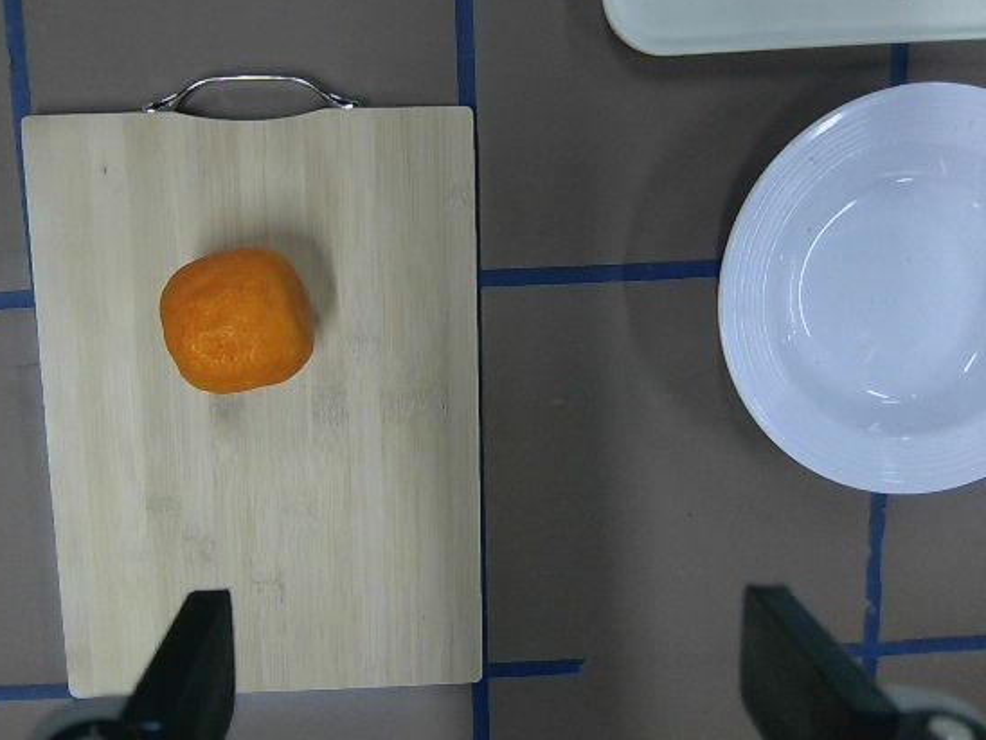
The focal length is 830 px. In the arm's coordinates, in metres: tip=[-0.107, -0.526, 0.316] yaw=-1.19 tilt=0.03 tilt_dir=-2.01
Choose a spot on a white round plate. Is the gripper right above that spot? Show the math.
White round plate: at (851, 288)
Spot straight below the gripper: (425, 343)
Offset right in the image ≈ 0.240 m
Offset up in the image ≈ 0.028 m
Image right, in the arm's axes = (cos(yaw), sin(yaw)) = (cos(-1.19), sin(-1.19)) = (0.372, -0.928)
Image up, in the arm's axes = (-sin(yaw), cos(yaw)) = (0.928, 0.372)
Move = offset right × image right + offset up × image up = 0.240 × (0.372, -0.928) + 0.028 × (0.928, 0.372) = (0.115, -0.212) m
Goal = tip + move = (-0.107, -0.526) + (0.115, -0.212) = (0.008, -0.738) m
Distance to move = √(0.115² + (-0.212)²) = 0.241 m
Lined up (within 0.02 m)? 0.241 ≥ 0.02, so no
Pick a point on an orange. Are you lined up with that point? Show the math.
Orange: at (236, 315)
Spot straight below the gripper: (425, 343)
Offset right in the image ≈ -0.094 m
Offset up in the image ≈ 0.024 m
Image right, in the arm's axes = (cos(yaw), sin(yaw)) = (cos(-1.19), sin(-1.19)) = (0.372, -0.928)
Image up, in the arm's axes = (-sin(yaw), cos(yaw)) = (0.928, 0.372)
Move = offset right × image right + offset up × image up = -0.094 × (0.372, -0.928) + 0.024 × (0.928, 0.372) = (-0.013, 0.096) m
Goal = tip + move = (-0.107, -0.526) + (-0.013, 0.096) = (-0.120, -0.430) m
Distance to move = √((-0.013)² + 0.096²) = 0.097 m
Lined up (within 0.02 m)? 0.097 ≥ 0.02, so no
